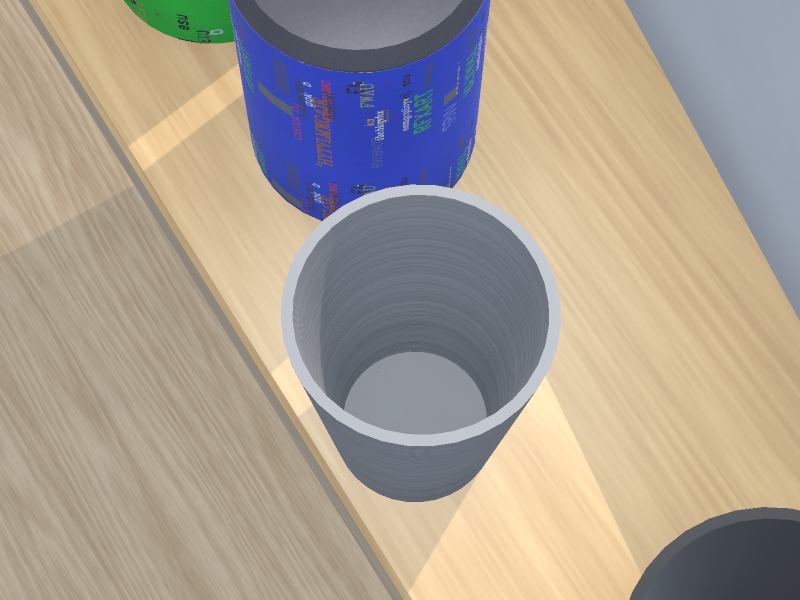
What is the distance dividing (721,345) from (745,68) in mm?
88

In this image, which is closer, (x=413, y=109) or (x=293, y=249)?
(x=413, y=109)

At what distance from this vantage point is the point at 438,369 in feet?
1.698

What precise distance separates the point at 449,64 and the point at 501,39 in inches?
4.48

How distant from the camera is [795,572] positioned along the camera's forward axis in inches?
17.75

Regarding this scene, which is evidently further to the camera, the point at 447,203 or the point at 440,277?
the point at 440,277

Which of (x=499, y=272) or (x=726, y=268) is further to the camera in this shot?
(x=726, y=268)

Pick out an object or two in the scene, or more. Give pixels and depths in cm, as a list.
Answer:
- cup [419,334]: 50.9 cm

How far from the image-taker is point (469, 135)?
0.521 m

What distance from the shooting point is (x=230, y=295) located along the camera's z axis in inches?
20.88

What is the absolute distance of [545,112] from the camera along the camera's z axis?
55.5 cm

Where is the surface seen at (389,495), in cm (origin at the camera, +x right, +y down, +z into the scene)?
(-0.3, 5.9, 50.1)

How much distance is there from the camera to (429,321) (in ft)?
1.643

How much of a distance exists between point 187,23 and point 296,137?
83 mm

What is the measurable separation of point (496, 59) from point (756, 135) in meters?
0.099

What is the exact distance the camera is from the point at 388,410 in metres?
0.512

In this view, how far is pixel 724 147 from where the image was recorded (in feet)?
1.753

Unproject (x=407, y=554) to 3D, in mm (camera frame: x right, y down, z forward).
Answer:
(2, 76, 500)
